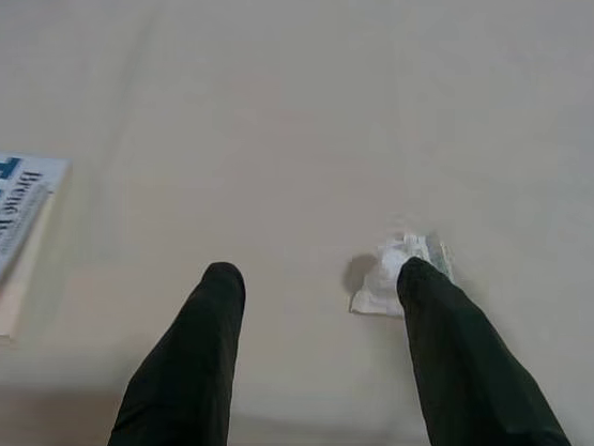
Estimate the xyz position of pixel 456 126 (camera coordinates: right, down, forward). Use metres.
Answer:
(0.160, -0.096, 0.442)

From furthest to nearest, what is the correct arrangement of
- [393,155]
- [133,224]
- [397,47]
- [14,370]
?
[397,47], [393,155], [133,224], [14,370]

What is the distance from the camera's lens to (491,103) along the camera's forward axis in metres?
0.47

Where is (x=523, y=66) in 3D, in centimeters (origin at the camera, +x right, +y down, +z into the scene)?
(26.8, -18.4, 52.1)

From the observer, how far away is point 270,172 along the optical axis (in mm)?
368

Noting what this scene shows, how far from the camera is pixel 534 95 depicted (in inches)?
19.36

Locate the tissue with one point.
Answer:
(392,281)

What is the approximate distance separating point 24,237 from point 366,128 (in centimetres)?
29.8

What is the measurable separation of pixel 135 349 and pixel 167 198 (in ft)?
0.38

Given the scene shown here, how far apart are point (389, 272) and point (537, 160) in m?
0.23

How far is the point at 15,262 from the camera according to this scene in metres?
0.28

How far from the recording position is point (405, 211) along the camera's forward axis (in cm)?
37.0

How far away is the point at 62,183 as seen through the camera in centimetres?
32.5

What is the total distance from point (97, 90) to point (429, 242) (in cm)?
31.5

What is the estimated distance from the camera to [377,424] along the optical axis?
0.928ft

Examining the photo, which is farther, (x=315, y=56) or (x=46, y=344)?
(x=315, y=56)

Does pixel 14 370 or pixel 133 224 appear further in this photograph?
pixel 133 224

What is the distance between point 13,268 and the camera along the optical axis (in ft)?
0.91
